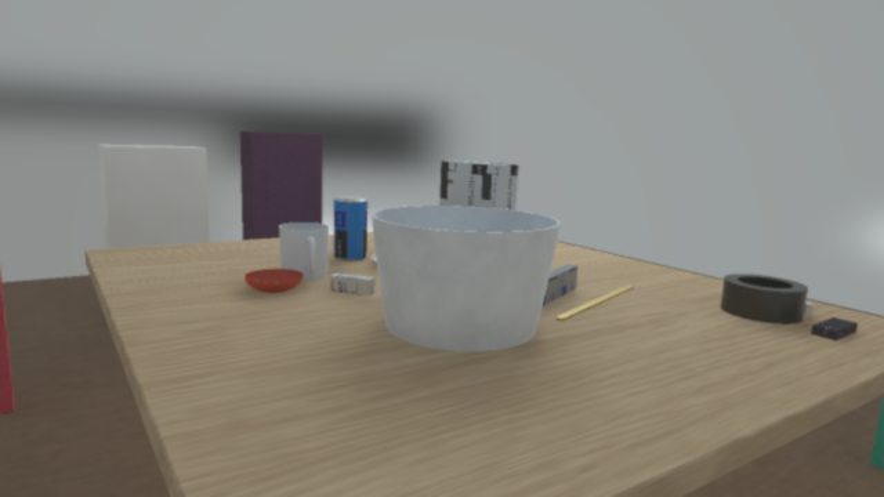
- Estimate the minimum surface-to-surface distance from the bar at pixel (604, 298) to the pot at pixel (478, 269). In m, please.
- 0.040 meters.
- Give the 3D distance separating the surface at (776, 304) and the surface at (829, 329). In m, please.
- 0.074 meters.
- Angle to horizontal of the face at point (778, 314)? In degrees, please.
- 90°.
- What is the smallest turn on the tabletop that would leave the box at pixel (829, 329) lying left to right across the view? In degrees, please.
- 37°.
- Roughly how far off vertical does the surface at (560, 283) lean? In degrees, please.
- 1°.
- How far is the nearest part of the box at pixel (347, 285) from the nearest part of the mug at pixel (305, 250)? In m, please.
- 0.039 meters.
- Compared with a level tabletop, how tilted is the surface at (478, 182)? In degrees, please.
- 90°.
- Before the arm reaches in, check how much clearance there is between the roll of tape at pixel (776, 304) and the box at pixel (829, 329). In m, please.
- 0.033 meters.
